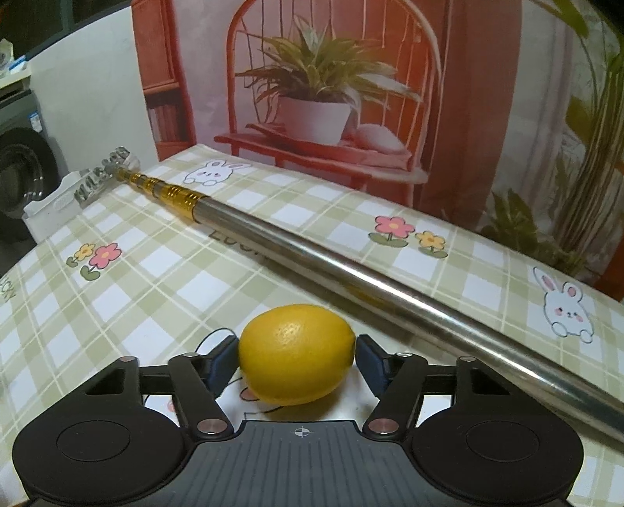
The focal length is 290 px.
Question: Is the surface at (271, 324) less than 220 millimetres from the camera? True or false?
Answer: true

Question: Which has the lower depth value, the surface at (192, 346) or the surface at (319, 289)?
Answer: the surface at (192, 346)

Question: What depth would a depth sensor at the camera report for the surface at (330, 308)? No need to be exact. Say it as you would aloud.
Answer: two hundred nine millimetres

Question: As seen in the photo, which lies farther from the camera: the surface at (328, 59) or the surface at (148, 80)?
Answer: the surface at (148, 80)

Question: How far off is the surface at (175, 340) from whoever took this picture? No need to be exact. Say it as you would aloud.
Answer: one hundred ninety-two millimetres

